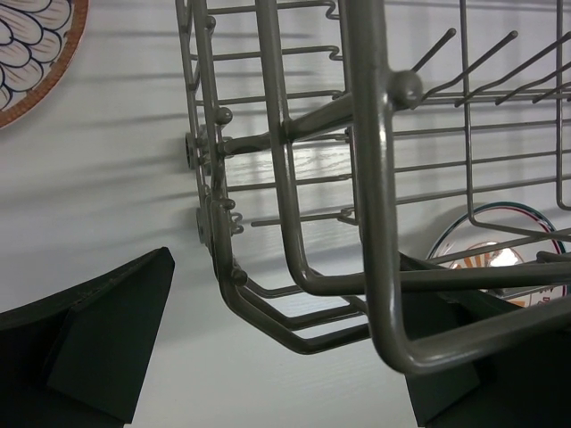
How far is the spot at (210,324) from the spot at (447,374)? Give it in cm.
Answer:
about 22.0 cm
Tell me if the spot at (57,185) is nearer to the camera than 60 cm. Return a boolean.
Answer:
true
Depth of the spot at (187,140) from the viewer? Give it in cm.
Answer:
about 25.1 cm
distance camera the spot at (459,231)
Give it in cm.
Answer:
about 33.7 cm
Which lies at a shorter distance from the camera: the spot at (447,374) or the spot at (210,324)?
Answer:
the spot at (447,374)
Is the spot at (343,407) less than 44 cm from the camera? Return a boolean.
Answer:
true
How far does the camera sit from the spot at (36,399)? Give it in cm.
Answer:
about 7.2 cm
